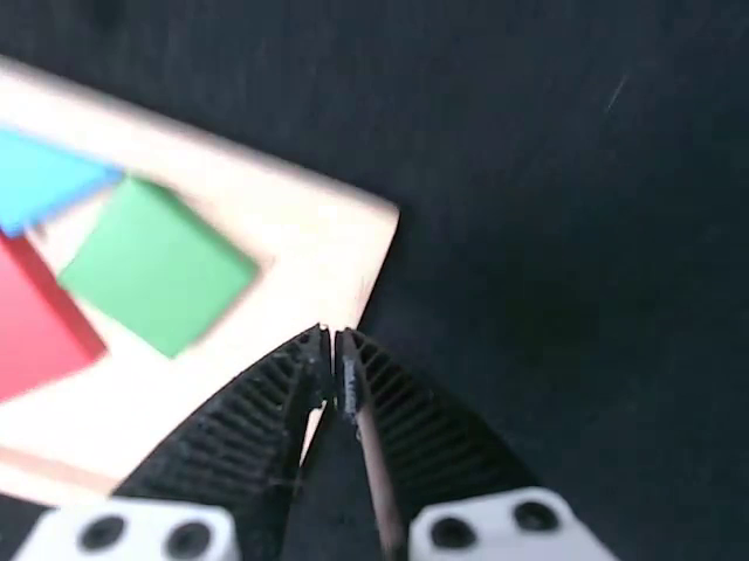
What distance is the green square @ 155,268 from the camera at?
Maybe 133 mm.
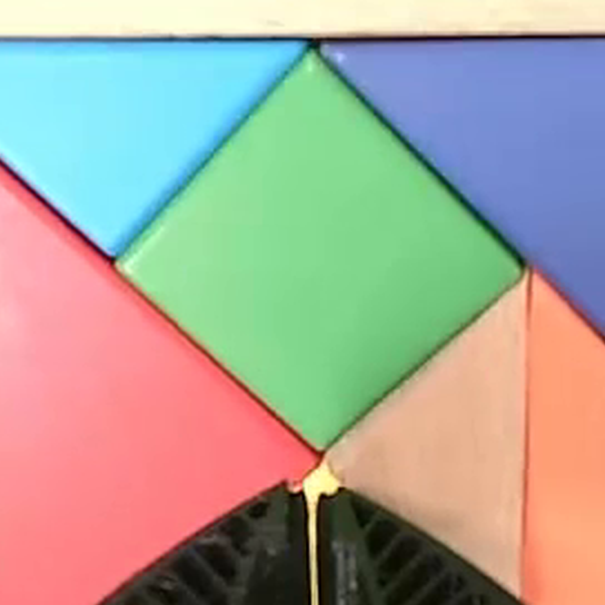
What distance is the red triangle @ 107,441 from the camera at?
Maybe 137 mm.
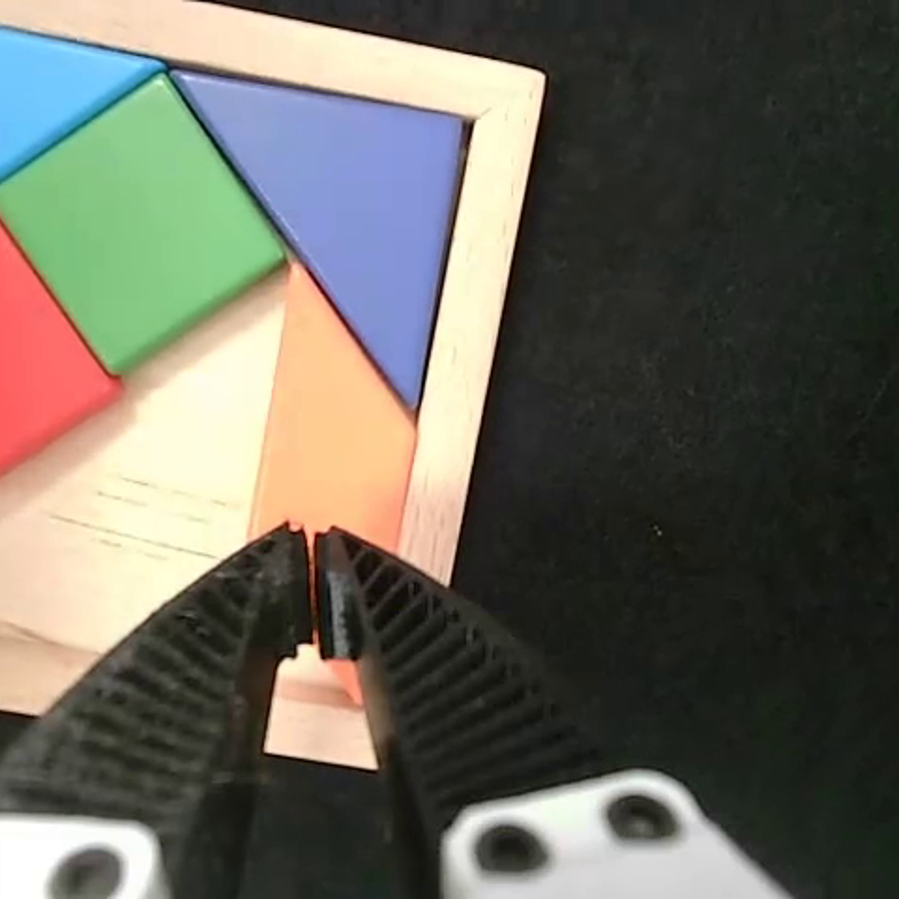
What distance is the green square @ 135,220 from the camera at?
Maybe 143 mm.
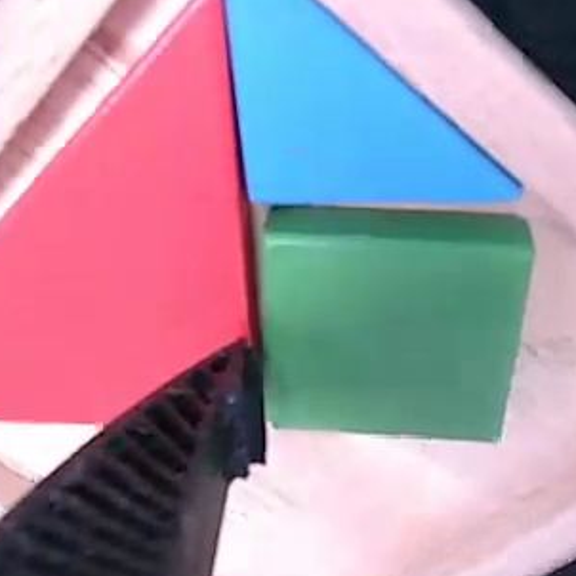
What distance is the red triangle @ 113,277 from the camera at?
Maybe 127 mm.
